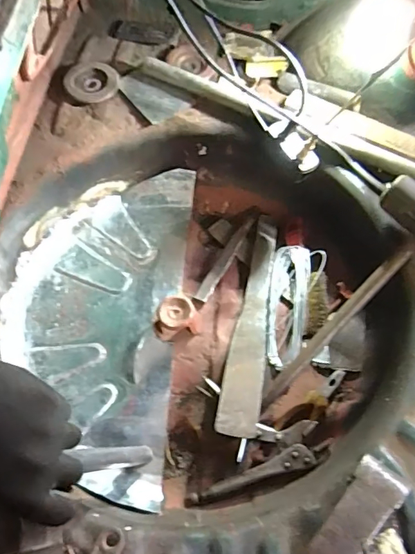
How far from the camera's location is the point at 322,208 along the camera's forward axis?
2.888 ft

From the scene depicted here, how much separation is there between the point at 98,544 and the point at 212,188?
0.63m

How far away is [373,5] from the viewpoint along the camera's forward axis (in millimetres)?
720

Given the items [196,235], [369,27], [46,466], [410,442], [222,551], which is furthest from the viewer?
[196,235]

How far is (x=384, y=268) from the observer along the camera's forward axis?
0.67 m

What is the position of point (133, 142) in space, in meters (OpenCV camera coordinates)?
(-0.118, -0.216, 0.815)

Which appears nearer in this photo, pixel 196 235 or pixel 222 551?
pixel 222 551

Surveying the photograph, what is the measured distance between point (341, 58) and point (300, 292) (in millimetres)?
385

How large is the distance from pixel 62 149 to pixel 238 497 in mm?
604

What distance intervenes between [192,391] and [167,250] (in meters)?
0.25

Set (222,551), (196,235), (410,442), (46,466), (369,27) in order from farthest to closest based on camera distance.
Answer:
(196,235), (369,27), (410,442), (222,551), (46,466)

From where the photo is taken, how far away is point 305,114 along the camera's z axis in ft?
2.57

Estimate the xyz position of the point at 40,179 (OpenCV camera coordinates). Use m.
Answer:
(-0.255, -0.145, 0.771)

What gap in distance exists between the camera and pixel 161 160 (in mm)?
866

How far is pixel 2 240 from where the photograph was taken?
733 millimetres

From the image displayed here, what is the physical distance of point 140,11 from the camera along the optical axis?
3.042 ft

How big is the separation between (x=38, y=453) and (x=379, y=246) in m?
0.69

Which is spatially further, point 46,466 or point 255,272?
point 255,272

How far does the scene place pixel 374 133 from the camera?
2.490 feet

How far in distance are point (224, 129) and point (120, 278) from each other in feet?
1.00

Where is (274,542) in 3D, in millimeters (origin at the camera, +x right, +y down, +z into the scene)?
(78, 311, 513)

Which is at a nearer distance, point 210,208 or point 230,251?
point 230,251

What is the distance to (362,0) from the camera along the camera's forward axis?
2.409ft
